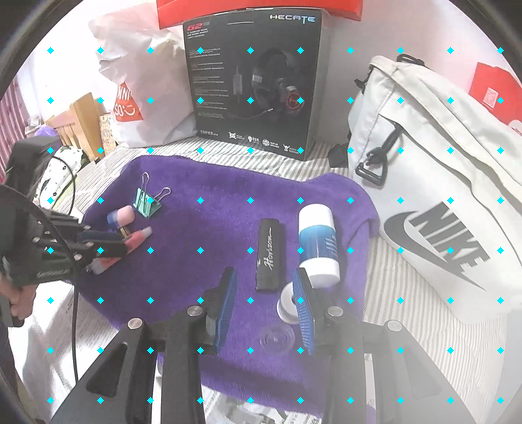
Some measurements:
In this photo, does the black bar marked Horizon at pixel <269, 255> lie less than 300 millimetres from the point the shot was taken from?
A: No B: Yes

B

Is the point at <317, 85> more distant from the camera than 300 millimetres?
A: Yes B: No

B

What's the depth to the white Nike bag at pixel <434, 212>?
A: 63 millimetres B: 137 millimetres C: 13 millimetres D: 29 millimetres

B

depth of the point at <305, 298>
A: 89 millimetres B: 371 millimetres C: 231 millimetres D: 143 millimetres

A

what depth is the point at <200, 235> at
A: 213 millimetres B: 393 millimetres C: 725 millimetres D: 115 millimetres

A

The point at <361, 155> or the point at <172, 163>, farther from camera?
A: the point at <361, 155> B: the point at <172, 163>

B

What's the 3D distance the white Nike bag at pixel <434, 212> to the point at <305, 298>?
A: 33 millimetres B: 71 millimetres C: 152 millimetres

C

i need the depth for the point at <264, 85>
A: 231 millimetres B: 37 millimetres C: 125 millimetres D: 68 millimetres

A

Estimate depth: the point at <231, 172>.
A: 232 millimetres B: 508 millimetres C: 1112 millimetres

A

